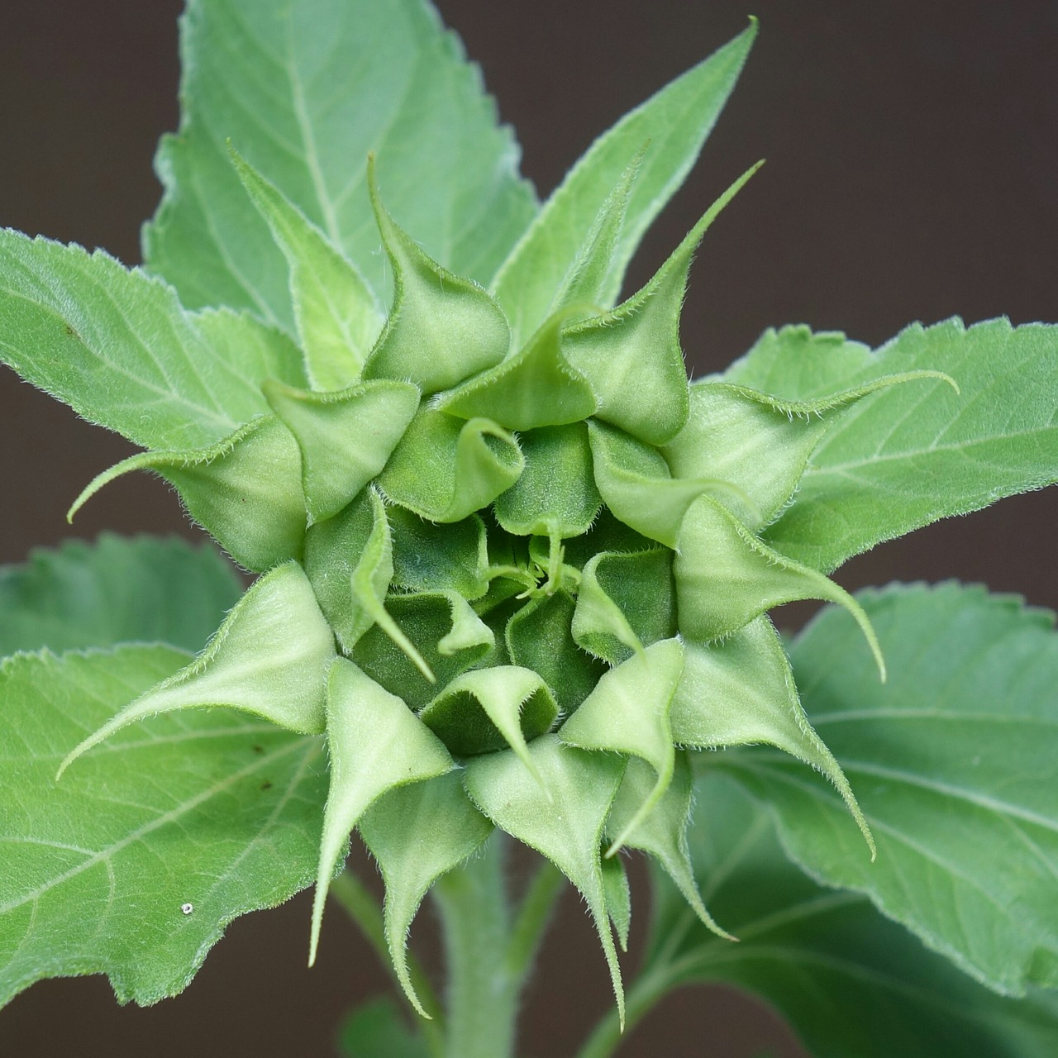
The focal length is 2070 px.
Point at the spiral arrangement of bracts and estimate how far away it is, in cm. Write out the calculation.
Location: (501, 565)
Edges: (240, 159), (621, 1003)
Apparent size = √((621 − 240)² + (1003 − 159)²) = 926 px
Physical size ≈ 9.5 cm
Depth = focal length × physical size ÷ apparent size = 2070 × 9.5 ÷ 926 = 21.2 cm
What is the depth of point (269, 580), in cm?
21.2
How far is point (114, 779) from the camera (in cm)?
23.0
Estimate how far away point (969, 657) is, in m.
0.29
